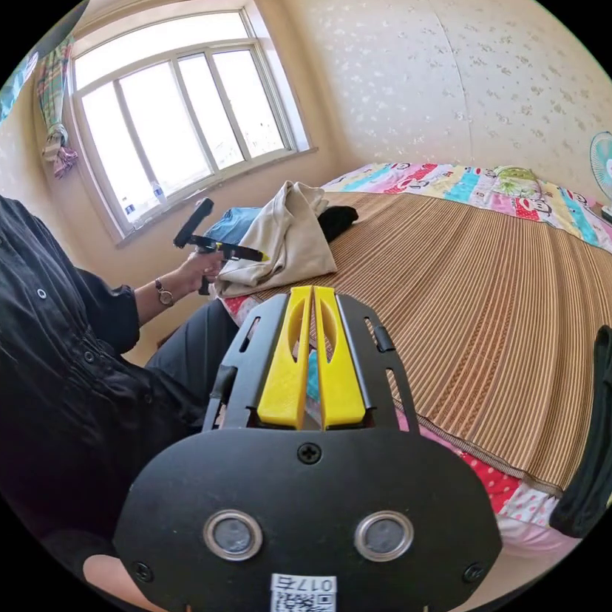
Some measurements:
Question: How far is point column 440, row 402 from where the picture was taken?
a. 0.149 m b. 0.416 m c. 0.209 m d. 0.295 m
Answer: d

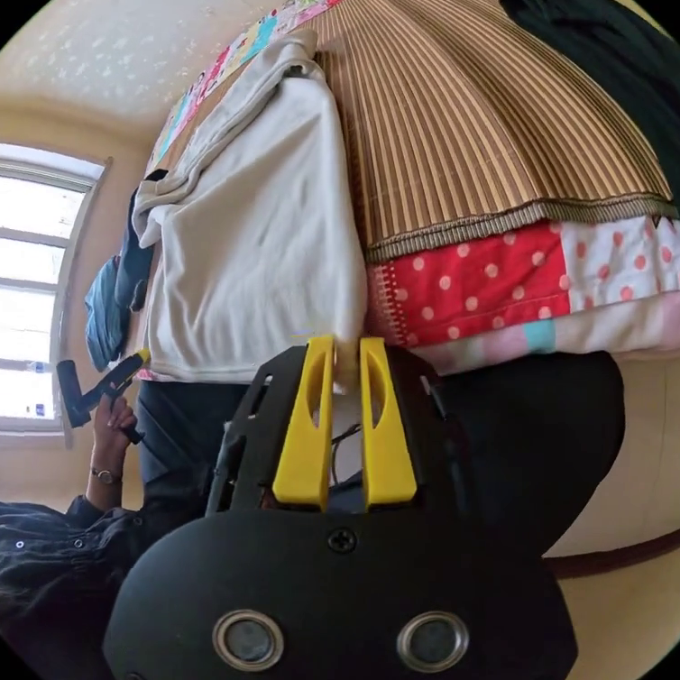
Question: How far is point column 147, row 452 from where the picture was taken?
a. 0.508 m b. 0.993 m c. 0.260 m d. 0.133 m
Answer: a

